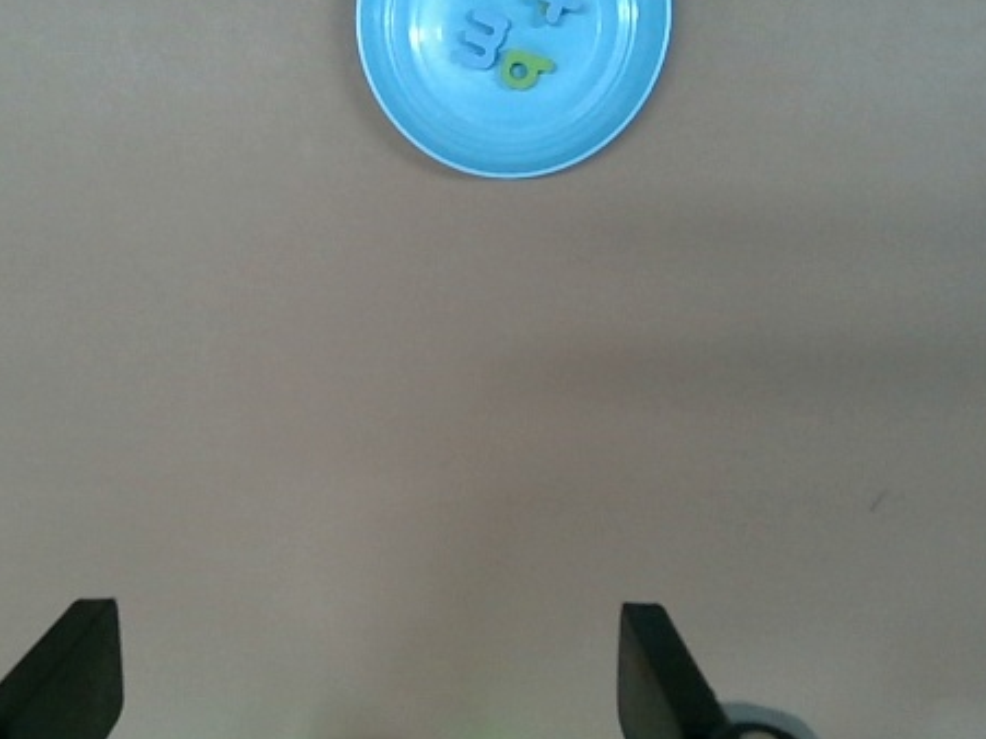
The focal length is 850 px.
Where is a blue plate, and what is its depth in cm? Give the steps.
Location: (514, 3)
Endpoints: (357, 13), (670, 13)
Apparent size = 670 - 357 = 313 px
Actual size ≈ 19.8 cm
Depth = focal length · actual size / apparent size = 850 · 19.8 / 313 = 53.8 cm
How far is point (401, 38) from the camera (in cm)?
55.5
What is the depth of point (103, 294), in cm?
61.4
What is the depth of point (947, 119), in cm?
56.7
